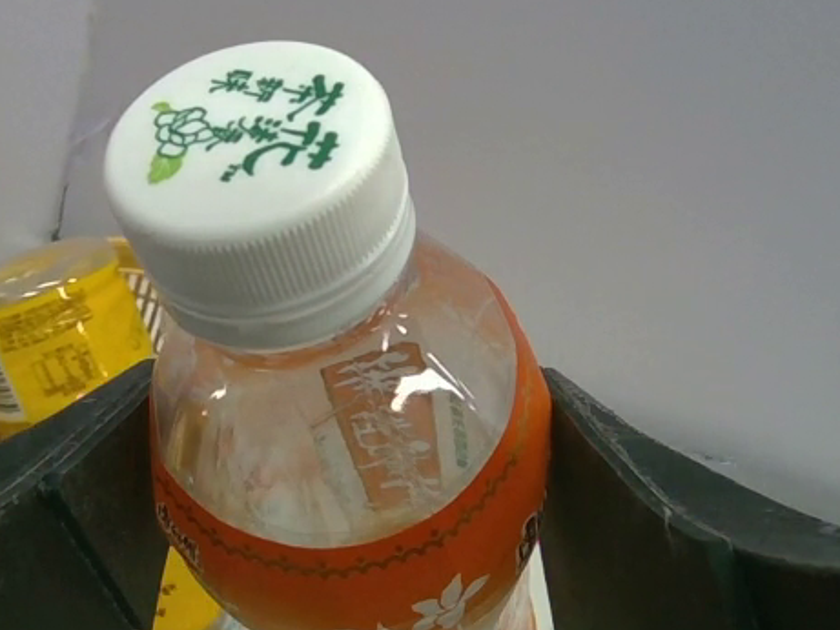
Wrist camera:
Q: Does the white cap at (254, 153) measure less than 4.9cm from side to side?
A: yes
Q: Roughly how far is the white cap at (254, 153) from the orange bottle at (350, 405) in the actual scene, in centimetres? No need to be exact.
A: 4cm
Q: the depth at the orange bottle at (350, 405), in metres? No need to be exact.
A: 0.10m
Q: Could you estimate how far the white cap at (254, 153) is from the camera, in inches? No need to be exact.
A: 4in
